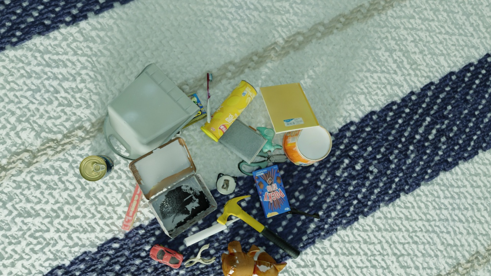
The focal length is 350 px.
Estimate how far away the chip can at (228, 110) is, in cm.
115.1
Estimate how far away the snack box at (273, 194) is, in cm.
115.3
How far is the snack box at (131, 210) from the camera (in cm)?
108.8
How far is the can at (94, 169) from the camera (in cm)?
106.2
